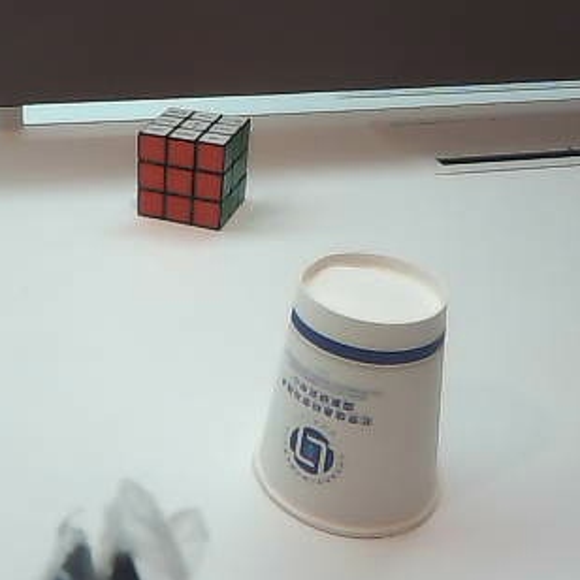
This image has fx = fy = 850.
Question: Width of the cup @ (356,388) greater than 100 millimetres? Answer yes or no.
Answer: no

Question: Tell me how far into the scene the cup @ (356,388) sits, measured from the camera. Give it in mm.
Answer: I'd estimate 291 millimetres.

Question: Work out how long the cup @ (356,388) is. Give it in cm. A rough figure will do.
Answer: 10 centimetres.

